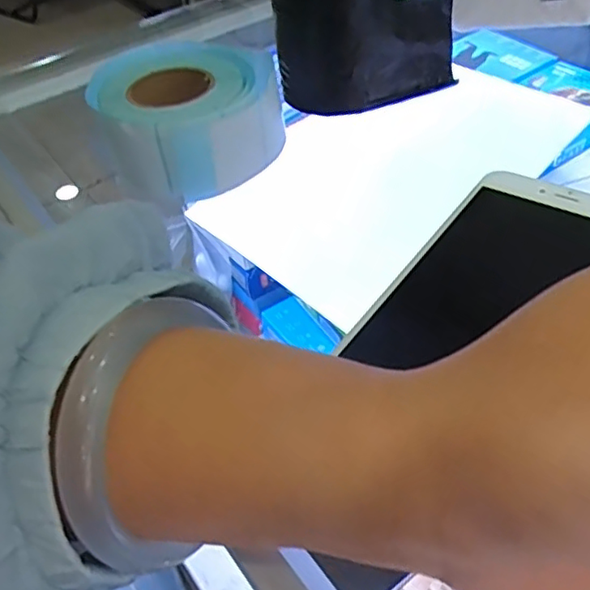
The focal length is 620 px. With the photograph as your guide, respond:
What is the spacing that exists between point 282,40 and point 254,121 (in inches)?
2.94

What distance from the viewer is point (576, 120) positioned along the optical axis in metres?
0.53

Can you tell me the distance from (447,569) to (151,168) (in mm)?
237

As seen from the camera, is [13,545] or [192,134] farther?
[192,134]

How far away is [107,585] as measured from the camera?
0.15m

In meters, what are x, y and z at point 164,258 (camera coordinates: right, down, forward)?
(-0.043, -0.012, 0.205)

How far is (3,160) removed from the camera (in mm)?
460

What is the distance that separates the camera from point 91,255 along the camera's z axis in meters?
0.17

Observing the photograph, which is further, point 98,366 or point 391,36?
point 391,36

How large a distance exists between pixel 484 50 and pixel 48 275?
2.036ft

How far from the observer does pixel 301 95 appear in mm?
355

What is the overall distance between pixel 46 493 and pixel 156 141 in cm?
19.2

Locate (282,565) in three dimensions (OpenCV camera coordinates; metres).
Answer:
(-0.004, 0.080, 0.184)

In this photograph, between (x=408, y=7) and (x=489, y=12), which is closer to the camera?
(x=408, y=7)

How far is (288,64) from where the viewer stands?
35.1 centimetres

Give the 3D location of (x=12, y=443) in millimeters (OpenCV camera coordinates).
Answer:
(-65, 34, 142)

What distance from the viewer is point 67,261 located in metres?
0.17

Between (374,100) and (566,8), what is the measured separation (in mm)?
155

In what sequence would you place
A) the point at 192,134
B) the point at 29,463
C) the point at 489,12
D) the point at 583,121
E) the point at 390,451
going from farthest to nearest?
the point at 583,121 → the point at 489,12 → the point at 192,134 → the point at 29,463 → the point at 390,451

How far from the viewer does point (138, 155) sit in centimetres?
30.0

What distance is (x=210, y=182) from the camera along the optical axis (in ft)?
0.98

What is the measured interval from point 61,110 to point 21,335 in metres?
0.37

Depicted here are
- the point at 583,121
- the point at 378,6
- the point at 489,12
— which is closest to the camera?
the point at 378,6
